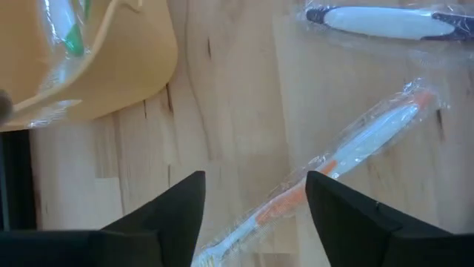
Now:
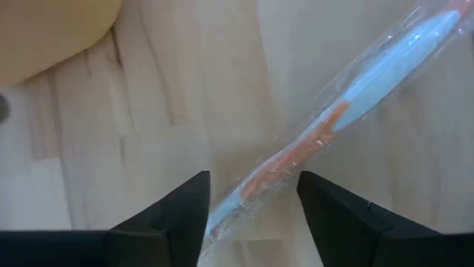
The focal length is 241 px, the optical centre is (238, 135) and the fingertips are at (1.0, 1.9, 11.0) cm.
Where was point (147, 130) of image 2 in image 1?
[191, 161]
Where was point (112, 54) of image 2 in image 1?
[166, 102]
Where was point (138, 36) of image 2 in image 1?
[187, 91]
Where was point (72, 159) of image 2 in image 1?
[129, 179]
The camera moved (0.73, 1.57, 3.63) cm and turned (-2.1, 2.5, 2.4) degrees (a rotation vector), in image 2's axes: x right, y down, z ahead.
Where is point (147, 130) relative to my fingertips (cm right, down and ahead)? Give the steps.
Match in image 1: (191, 161)
Lens distortion: small
Corrected for the turn = (191, 161) rotated by (2.1, -2.5, -2.4) degrees = (181, 154)
Shift in x = 181 - 147 = 34 px
Pixels from centre = 181 - 238 = -57 px
Depth = (focal length * move right - pixels from centre * move ahead) / shift = (241 * 0.73 - (-57) * 3.63) / 34 = (175.93 - (-206.91)) / 34 = 382.84 / 34 = 11.3 cm
Right of the camera = (x - centre x) * depth / focal length = (147 - 238) * 11.3 / 241 = -4.3 cm
Down from the camera = (y - centre y) * depth / focal length = (130 - 135) * 11.3 / 241 = -0.2 cm
From the fingertips = (right, down, depth) - fingertips = (-4.3, -0.2, 11.3) - (1.0, 1.9, 11.0) = (-5.3, -2.1, 0.3) cm
Between the fingers? no
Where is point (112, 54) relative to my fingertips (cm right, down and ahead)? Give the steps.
Match in image 1: (166, 102)
Lens distortion: small
Corrected for the turn = (166, 102) rotated by (2.1, -2.5, -2.4) degrees = (152, 96)
Shift in y = 96 - 54 = 42 px
Pixels from centre = 96 - 135 = -39 px
Depth = (focal length * move down - pixels from centre * move ahead) / shift = (241 * 1.57 - (-39) * 3.63) / 42 = (378.37 - (-141.57)) / 42 = 519.94 / 42 = 12.4 cm
Right of the camera = (x - centre x) * depth / focal length = (112 - 238) * 12.4 / 241 = -6.5 cm
Down from the camera = (y - centre y) * depth / focal length = (54 - 135) * 12.4 / 241 = -4.2 cm
From the fingertips = (right, down, depth) - fingertips = (-6.5, -4.2, 12.4) - (1.0, 1.9, 11.0) = (-7.5, -6.1, 1.4) cm
Between the fingers? no
